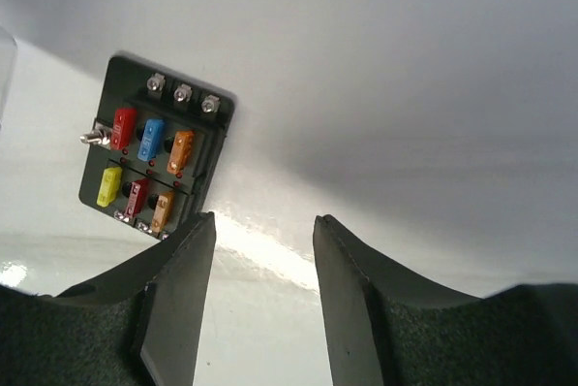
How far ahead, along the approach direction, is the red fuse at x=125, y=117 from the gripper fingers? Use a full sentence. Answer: The approach-axis offset between the TCP and the red fuse at x=125, y=117 is 4.9 cm.
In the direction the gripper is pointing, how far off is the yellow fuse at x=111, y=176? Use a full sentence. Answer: The forward offset of the yellow fuse at x=111, y=176 from the gripper's fingertips along the gripper's axis is 3.3 cm.
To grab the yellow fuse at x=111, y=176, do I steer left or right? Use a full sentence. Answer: To center on the yellow fuse at x=111, y=176, the arm must translate left.
